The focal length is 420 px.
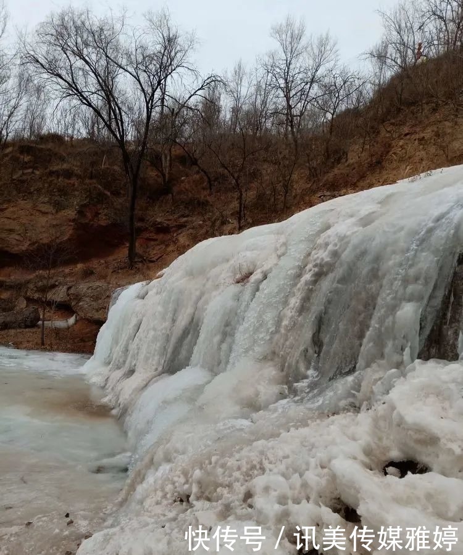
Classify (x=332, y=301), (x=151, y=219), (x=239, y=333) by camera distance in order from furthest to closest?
(x=151, y=219) → (x=239, y=333) → (x=332, y=301)

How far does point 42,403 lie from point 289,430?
3.90 meters

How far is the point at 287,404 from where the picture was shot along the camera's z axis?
10.0 ft

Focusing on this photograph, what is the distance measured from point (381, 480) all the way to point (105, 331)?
847 cm

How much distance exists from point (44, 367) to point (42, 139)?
55.1ft

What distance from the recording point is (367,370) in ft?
8.90

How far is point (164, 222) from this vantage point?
17109mm

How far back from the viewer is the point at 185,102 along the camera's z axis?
593 inches

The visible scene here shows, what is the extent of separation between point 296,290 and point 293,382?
0.98 meters

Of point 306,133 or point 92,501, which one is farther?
point 306,133

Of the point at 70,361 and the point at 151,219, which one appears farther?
the point at 151,219

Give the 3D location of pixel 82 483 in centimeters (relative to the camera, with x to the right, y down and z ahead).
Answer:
(-111, 153, 312)

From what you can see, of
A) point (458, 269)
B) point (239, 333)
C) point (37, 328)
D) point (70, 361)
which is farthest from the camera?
point (37, 328)

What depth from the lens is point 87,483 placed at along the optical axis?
3135mm

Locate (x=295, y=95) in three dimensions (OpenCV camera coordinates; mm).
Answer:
(2449, -6970, 16094)

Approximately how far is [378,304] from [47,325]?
13088mm

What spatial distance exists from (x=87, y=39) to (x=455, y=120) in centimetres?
1121

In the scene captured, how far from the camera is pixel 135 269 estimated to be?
15.0m

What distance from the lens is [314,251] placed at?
4.09 m

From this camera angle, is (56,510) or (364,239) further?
(364,239)

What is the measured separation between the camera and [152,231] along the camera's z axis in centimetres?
1716

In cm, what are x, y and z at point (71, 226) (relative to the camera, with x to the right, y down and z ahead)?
(-641, -205, 1688)

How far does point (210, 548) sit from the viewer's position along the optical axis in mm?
1767
